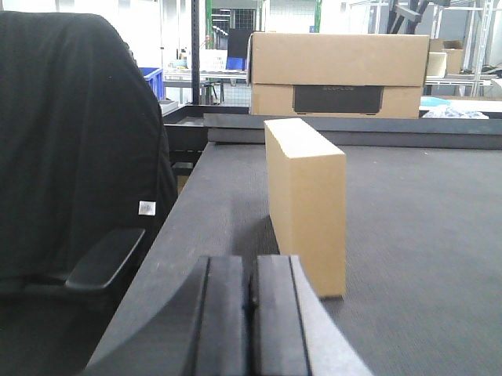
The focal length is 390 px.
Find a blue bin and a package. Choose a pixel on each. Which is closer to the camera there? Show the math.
Blue bin: at (155, 76), depth: about 176.2 cm
Package: at (314, 74), depth: about 102.1 cm
Comparison: 102.1 < 176.2
Answer: package
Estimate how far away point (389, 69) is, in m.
1.02
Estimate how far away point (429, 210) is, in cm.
61.9
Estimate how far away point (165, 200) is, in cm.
93.5
